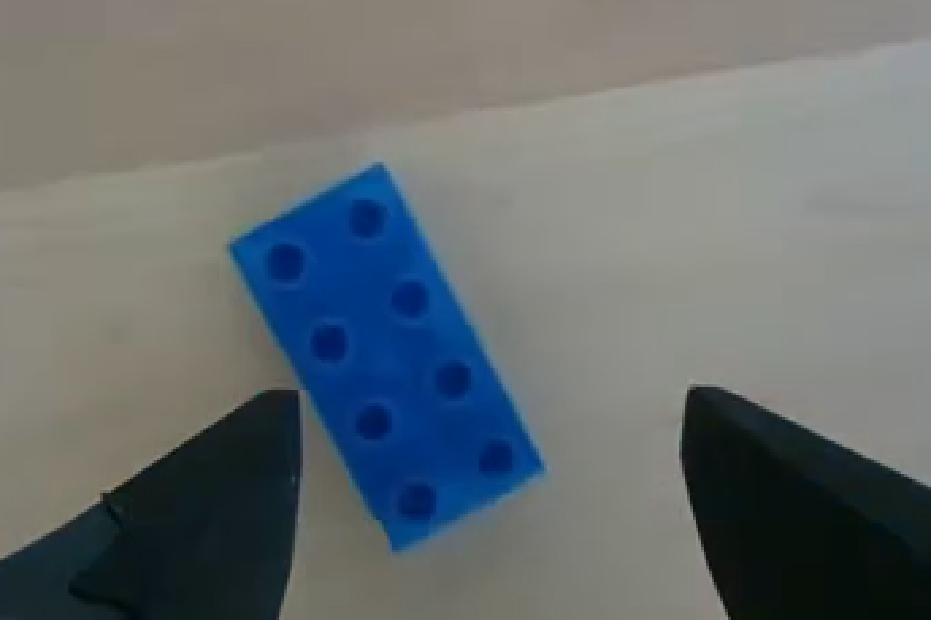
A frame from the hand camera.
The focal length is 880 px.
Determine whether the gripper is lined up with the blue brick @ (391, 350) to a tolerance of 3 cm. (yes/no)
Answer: yes
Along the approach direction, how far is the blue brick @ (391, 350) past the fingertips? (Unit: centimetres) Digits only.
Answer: 5.0
